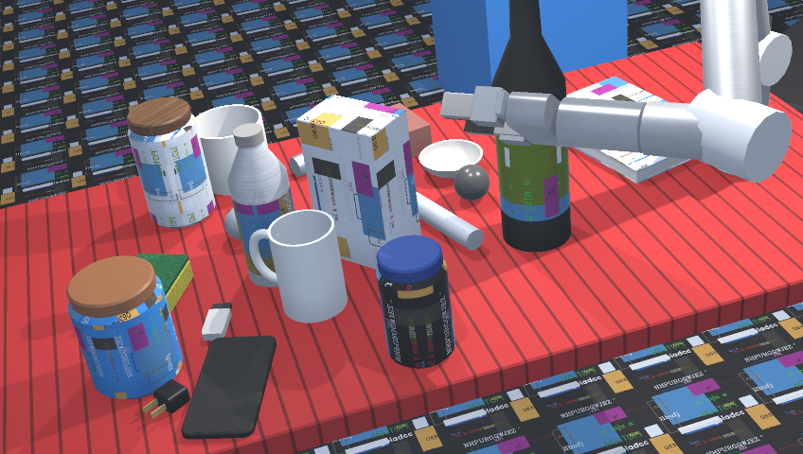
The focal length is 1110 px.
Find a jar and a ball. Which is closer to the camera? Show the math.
Jar: pixel (124, 326), depth ≈ 102.0 cm
Ball: pixel (472, 183), depth ≈ 127.8 cm
Comparison: 102.0 < 127.8
Answer: jar
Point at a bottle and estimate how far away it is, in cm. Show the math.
Location: (258, 194)
Edge pixels: (234, 211), (292, 198)
Span in the image = √((292 − 234)² + (211 − 198)²) = 59 px
True span ≈ 6.2 cm
Distance = focal length × true span / span in the image = 1110 × 6.2 / 59 = 116.6 cm
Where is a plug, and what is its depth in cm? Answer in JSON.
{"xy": [217, 322], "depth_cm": 114.5}
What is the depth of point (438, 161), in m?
1.384
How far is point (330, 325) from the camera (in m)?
1.134
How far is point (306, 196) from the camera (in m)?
1.359
